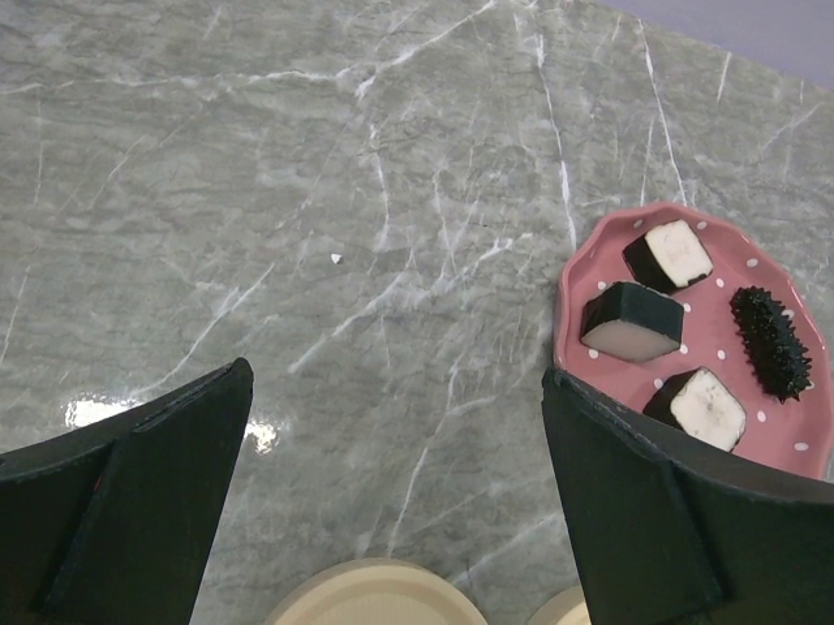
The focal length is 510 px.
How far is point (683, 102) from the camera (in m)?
0.399
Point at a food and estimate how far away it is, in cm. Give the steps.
Location: (667, 259)
Opposite edges: (634, 277), (700, 241)
Apparent size = √((700 - 634)² + (277 - 241)²) = 75 px
Actual size ≈ 4.6 cm
Depth = focal length · actual size / apparent size = 510 · 4.6 / 75 = 31.3 cm
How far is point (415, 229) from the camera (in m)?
0.294
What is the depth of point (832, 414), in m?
0.308
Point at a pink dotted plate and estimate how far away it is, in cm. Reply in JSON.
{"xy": [789, 436], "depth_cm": 31.1}
